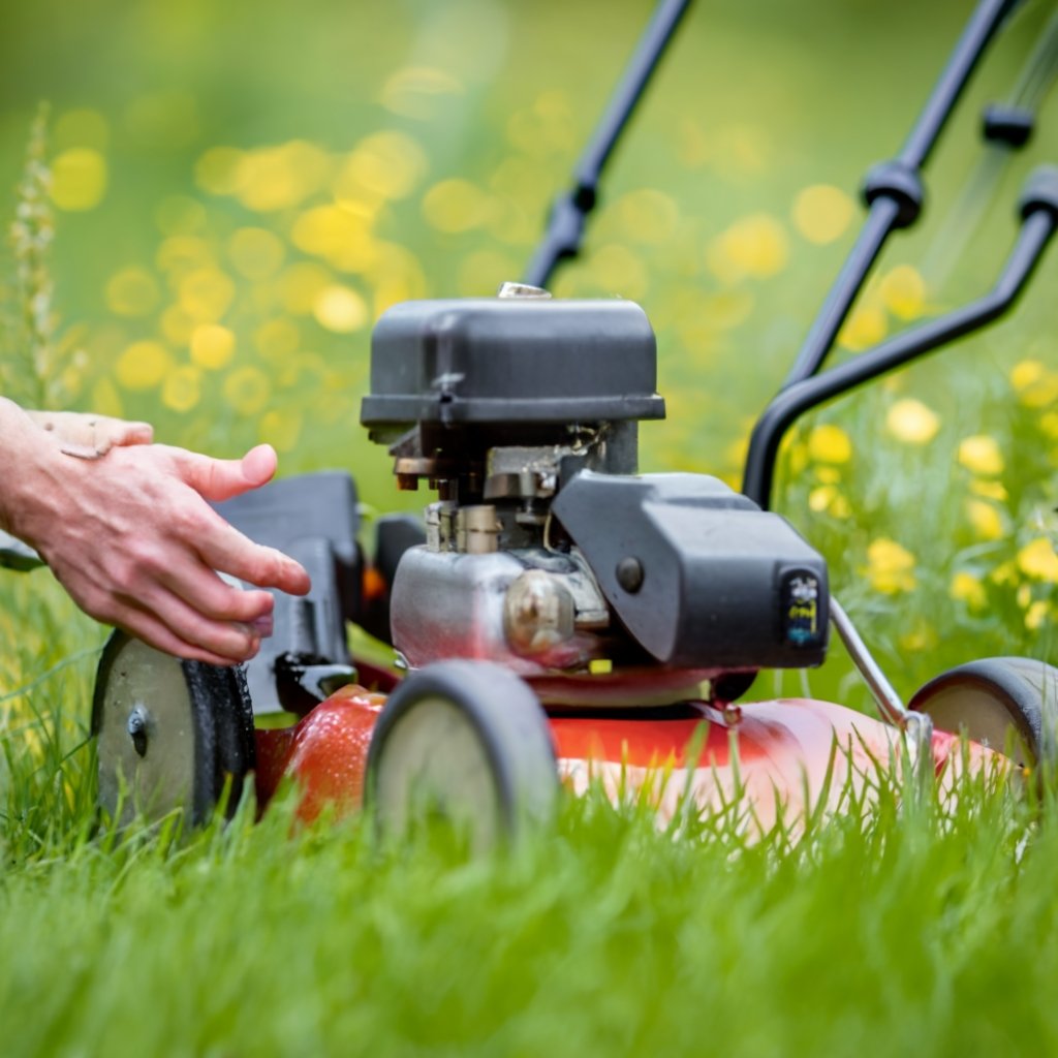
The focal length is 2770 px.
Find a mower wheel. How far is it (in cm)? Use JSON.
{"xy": [168, 734], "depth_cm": 216.5}
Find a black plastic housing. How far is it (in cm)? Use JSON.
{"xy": [512, 363], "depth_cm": 204.8}
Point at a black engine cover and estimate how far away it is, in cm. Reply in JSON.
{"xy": [701, 570], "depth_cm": 195.0}
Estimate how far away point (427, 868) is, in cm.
177.2
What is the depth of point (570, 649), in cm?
205.6
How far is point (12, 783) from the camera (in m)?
2.28
